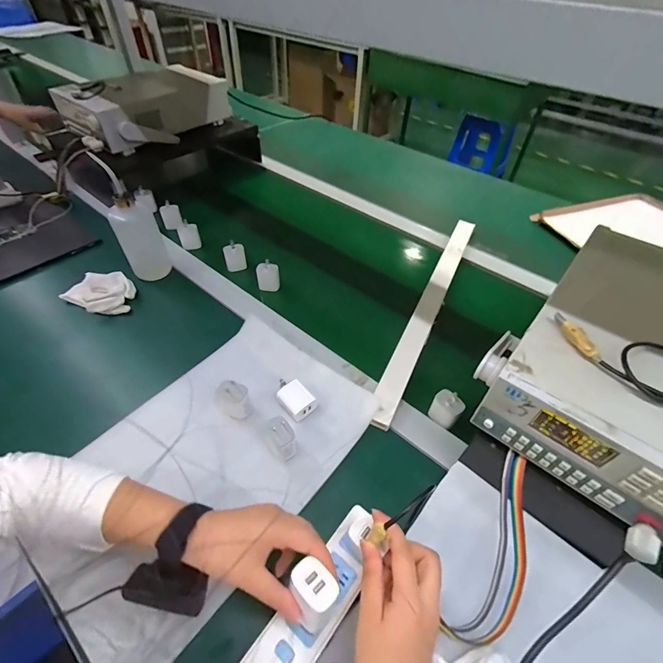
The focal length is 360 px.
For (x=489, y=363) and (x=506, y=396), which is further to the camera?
(x=489, y=363)

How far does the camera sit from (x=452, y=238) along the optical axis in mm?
799

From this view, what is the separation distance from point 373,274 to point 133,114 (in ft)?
2.119

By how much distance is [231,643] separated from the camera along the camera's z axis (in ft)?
1.162

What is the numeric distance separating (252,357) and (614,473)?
0.450m

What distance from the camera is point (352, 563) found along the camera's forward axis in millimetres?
377

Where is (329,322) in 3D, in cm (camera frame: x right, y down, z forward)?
(-0.4, -2.0, 77.1)

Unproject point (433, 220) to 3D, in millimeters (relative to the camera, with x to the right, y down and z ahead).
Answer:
(350, -378, 1217)

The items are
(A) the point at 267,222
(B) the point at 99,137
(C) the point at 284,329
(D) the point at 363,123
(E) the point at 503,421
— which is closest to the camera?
(E) the point at 503,421

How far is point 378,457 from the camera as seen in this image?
0.476 meters

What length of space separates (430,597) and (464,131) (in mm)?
2789

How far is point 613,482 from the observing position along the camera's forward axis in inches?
12.22

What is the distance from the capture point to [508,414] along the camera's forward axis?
0.351 metres

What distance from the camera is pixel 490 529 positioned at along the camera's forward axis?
41.0cm

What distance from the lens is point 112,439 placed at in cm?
49.6

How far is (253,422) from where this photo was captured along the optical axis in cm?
51.1

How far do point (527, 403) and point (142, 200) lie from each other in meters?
0.916

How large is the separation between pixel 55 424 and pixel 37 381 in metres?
0.078

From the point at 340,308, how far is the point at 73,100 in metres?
0.745

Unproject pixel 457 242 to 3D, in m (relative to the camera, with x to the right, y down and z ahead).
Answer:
(0.280, -0.199, 0.790)

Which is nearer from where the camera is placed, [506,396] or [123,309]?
[506,396]

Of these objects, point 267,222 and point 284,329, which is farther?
point 267,222

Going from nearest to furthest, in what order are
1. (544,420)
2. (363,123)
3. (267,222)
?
1. (544,420)
2. (267,222)
3. (363,123)
